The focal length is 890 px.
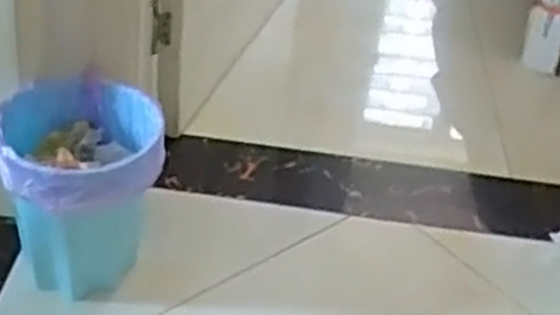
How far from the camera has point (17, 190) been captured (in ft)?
3.600

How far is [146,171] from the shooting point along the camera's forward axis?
3.821 ft

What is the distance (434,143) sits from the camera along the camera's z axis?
2.412 metres

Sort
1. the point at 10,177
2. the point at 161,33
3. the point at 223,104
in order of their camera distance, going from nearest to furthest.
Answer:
the point at 10,177, the point at 161,33, the point at 223,104

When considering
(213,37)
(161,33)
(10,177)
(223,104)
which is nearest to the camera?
(10,177)

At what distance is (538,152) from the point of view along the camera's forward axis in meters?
1.667

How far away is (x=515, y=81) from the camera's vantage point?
179.8 centimetres

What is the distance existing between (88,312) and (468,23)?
122.8cm

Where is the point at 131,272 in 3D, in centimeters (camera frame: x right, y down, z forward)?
(-21.4, 16.5, 127.4)

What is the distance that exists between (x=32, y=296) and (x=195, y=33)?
0.519m

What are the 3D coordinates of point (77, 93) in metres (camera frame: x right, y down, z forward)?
(-0.284, -0.089, 1.230)

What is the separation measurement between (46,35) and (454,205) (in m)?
0.704

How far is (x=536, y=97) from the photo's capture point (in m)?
1.783

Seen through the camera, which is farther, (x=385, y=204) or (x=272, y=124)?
(x=272, y=124)

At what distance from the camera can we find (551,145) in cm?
169.1

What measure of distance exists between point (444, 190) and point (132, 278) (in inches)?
21.11

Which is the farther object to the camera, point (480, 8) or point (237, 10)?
point (480, 8)

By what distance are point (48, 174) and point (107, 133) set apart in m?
0.180

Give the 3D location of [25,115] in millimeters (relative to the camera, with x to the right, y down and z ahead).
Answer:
(-349, -58, 1206)

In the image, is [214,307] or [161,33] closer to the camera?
[214,307]

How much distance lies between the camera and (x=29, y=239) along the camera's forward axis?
1.214 m

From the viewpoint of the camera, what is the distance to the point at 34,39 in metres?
1.191

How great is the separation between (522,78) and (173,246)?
0.868m
